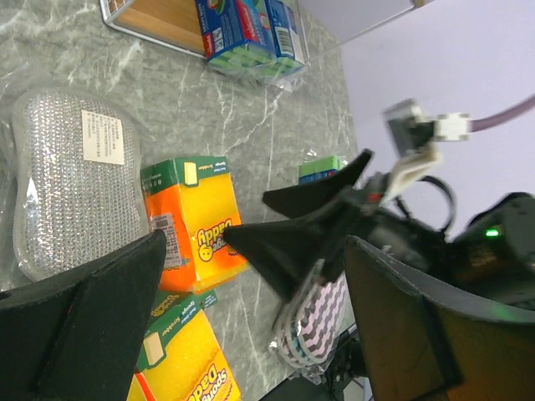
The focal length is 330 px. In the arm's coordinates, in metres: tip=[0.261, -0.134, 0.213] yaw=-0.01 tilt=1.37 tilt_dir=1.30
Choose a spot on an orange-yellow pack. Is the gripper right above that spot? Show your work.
Orange-yellow pack: pixel (190, 200)
Where the gripper would land: (66, 274)
Gap right in the picture ≈ 0.064 m
Gap up in the picture ≈ 0.071 m
Picture right, in the arm's axes = (cos(yaw), sin(yaw)) = (cos(-0.01), sin(-0.01)) = (1.000, -0.010)
Picture up, in the arm's axes = (-sin(yaw), cos(yaw)) = (0.010, 1.000)
Move = gap right × picture right + gap up × picture up = 0.064 × (1.000, -0.010) + 0.071 × (0.010, 1.000) = (0.065, 0.070) m
New position = tip + move = (0.261, -0.134) + (0.065, 0.070) = (0.326, -0.064) m
Distance to move = √(0.065² + 0.070²) = 0.096 m
Lined up (within 0.02 m)? 0.096 ≥ 0.02, so no
